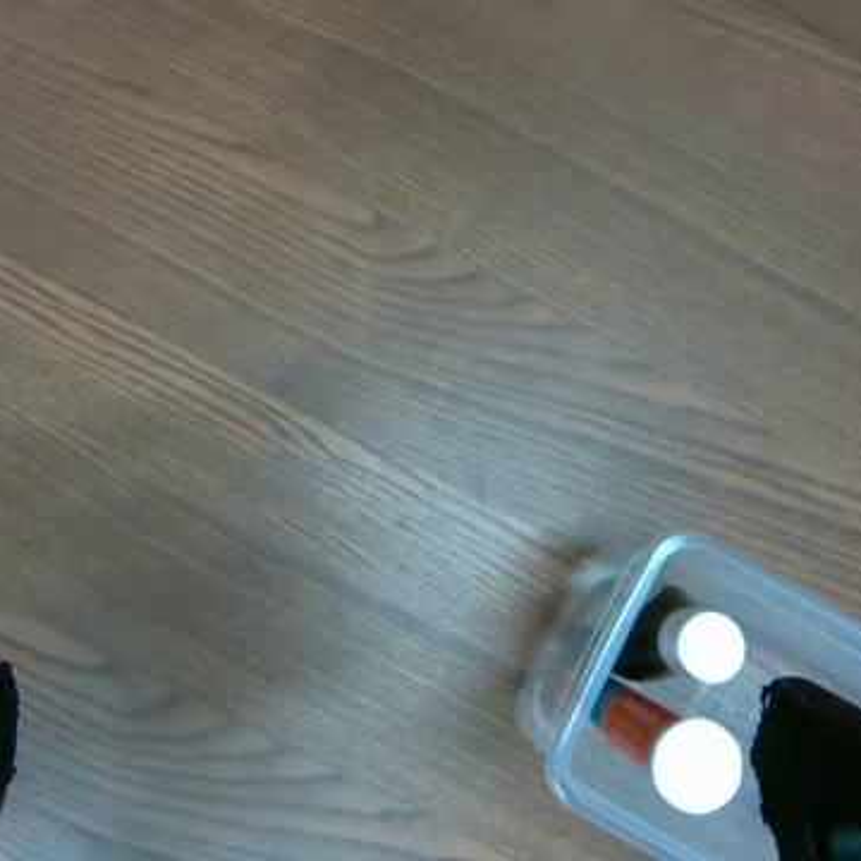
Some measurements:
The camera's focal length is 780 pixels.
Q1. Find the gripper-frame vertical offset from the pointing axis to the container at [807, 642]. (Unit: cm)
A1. down: 23.2

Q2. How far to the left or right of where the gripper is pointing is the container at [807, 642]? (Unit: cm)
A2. right: 24.4

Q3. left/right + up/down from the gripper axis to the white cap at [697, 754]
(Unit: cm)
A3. right: 11.9 / down: 16.6

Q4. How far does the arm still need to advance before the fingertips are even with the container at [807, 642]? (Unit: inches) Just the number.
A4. 10.9

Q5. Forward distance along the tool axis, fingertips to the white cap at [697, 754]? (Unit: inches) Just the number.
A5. 5.5

